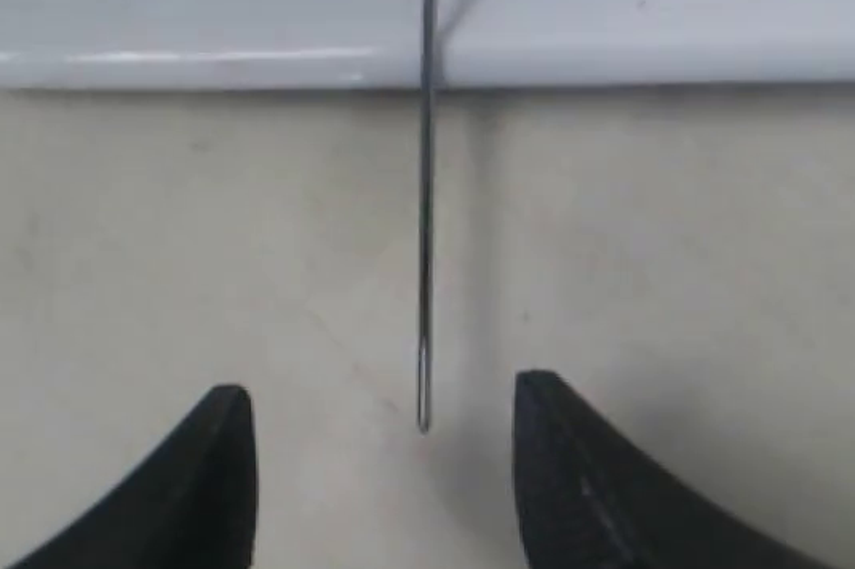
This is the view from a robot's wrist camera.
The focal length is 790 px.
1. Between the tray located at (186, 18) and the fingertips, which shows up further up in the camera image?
the tray located at (186, 18)
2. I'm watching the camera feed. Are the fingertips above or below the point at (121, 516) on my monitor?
above
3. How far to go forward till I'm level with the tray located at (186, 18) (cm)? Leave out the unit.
4.5
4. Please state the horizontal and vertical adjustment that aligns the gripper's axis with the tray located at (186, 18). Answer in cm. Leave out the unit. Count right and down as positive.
(-3.5, -5.9)
